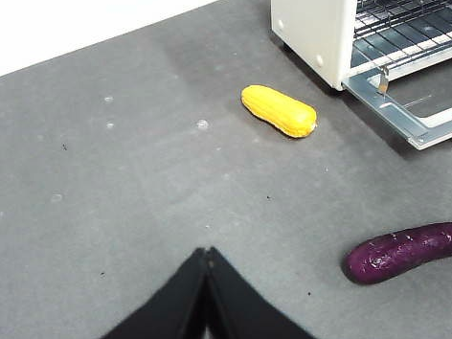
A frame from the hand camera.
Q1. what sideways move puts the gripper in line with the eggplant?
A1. 20.7 centimeters to the right

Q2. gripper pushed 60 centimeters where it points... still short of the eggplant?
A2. no

